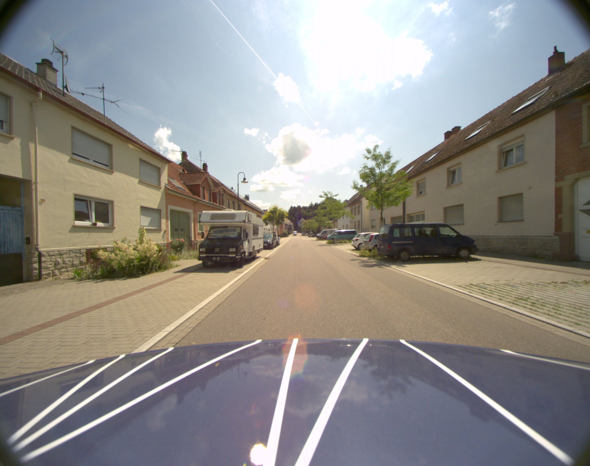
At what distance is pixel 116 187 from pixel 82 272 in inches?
206

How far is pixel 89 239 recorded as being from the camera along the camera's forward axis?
931cm

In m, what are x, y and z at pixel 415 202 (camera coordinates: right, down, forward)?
(12.04, -3.32, 20.90)

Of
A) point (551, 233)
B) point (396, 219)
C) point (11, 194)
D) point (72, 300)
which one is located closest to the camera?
point (72, 300)

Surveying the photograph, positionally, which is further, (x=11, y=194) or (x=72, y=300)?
(x=11, y=194)

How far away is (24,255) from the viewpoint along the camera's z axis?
23.9ft

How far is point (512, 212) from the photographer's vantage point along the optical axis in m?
11.7

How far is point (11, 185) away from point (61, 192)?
1201 mm

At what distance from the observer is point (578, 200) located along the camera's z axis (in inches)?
355

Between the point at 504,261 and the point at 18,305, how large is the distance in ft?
57.1

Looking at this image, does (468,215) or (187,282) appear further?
(468,215)

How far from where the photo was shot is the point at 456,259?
10979 millimetres

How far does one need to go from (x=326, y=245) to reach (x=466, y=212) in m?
14.2

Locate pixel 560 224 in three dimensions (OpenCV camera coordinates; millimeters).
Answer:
(12096, -510, 9462)

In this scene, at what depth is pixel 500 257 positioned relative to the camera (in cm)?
1096

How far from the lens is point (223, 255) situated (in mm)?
8997

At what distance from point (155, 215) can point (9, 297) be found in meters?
8.21

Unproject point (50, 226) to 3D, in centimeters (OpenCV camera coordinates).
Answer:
(-934, -35, 787)

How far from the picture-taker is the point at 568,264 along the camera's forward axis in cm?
861

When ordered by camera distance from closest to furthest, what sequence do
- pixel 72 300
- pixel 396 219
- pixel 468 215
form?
pixel 72 300, pixel 468 215, pixel 396 219

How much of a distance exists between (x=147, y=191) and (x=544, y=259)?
2174 centimetres

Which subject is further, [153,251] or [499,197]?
[499,197]

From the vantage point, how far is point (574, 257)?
357 inches
